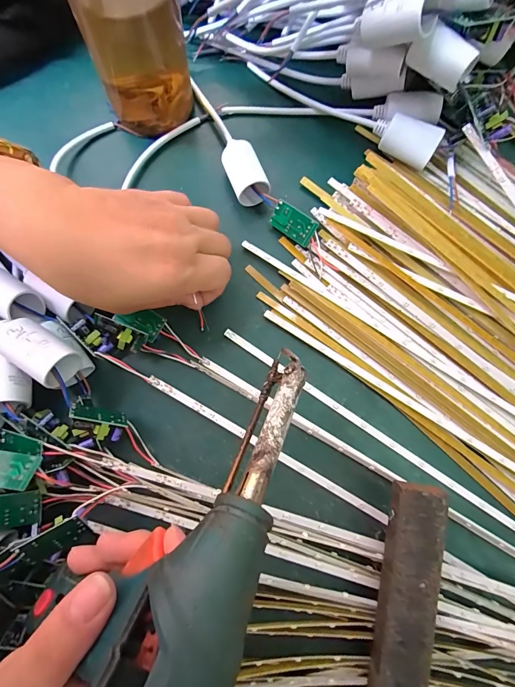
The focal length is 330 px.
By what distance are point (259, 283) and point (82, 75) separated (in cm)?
26.1

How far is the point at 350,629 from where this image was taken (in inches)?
8.37

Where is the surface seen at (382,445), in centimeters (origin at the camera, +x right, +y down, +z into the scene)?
(9.5, 7.7, 25.0)

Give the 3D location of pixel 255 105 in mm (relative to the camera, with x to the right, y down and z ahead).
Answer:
(-2, -217, 298)

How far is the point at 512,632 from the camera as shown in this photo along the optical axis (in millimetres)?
219

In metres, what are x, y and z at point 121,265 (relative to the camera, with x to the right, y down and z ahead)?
(-0.075, -0.043, 0.180)

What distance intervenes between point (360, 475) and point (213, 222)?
0.699 ft

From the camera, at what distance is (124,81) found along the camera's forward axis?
0.266 meters

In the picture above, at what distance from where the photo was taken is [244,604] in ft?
0.392

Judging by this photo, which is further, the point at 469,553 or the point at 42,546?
the point at 469,553

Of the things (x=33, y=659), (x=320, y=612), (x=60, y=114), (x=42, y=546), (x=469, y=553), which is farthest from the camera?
(x=60, y=114)

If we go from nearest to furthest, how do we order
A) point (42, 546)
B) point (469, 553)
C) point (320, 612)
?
point (42, 546), point (320, 612), point (469, 553)

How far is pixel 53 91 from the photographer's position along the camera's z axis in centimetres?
29.7

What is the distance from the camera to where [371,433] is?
0.251 m

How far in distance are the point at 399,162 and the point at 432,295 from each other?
4.91 inches

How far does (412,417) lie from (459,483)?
59mm

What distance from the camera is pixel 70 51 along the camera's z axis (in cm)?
29.5

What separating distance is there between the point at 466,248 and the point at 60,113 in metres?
0.379

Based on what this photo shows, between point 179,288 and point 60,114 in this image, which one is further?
point 60,114

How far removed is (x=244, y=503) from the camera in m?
0.137

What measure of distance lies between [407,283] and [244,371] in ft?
0.475

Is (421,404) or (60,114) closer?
(421,404)

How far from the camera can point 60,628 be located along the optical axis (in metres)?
0.127
